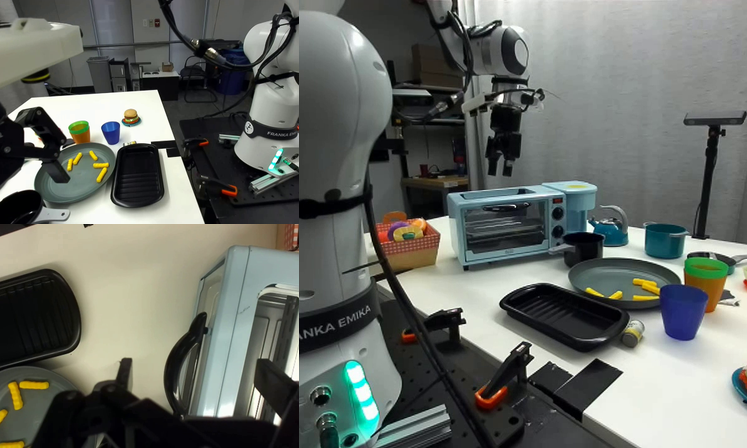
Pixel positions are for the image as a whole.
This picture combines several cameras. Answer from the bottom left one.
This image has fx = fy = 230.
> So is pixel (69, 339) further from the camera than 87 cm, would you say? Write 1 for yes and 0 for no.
0
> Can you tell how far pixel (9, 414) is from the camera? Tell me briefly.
45.1 cm from the camera.
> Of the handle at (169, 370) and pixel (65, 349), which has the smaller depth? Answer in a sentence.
The handle at (169, 370) is closer to the camera.
